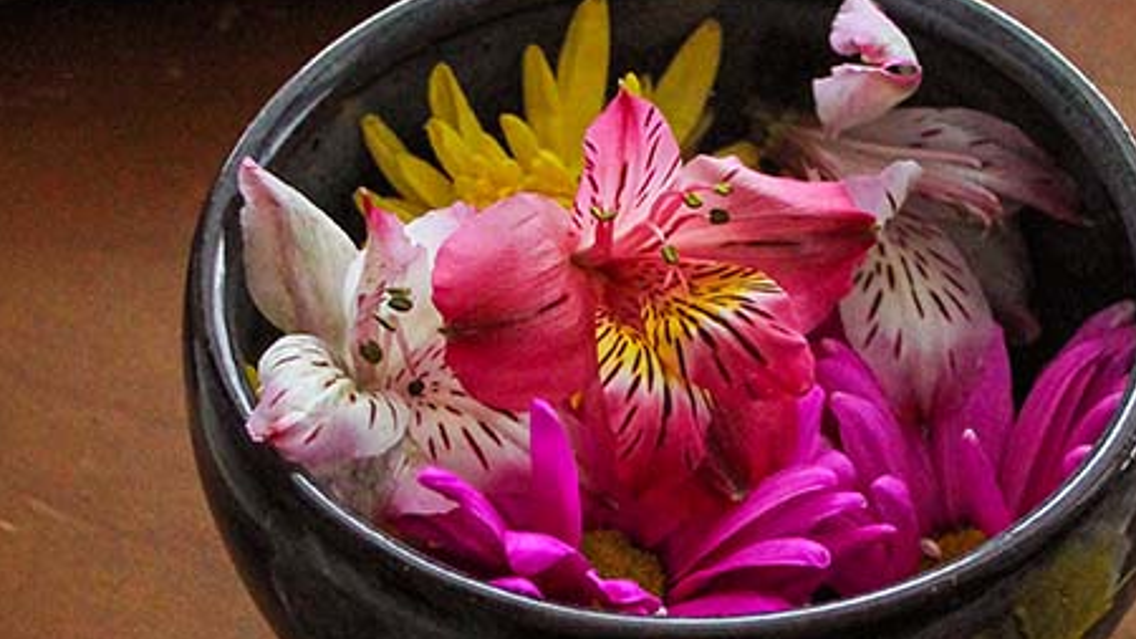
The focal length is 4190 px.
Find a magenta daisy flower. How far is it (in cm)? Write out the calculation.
Position in the image: (650, 531)
Endpoints: (392, 526), (882, 536)
Size in pixels = sqrt((882 - 392)**2 + (536 - 526)**2) = 490 px
Physical size ~ 6.0 cm
Distance from the camera = focal length * physical size / size in pixels = 4190 * 6.0 / 490 = 51.3 cm
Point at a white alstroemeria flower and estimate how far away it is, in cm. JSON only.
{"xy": [922, 210], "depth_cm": 54.8}
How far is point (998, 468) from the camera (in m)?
0.53
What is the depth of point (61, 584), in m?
0.60
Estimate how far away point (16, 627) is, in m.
0.59
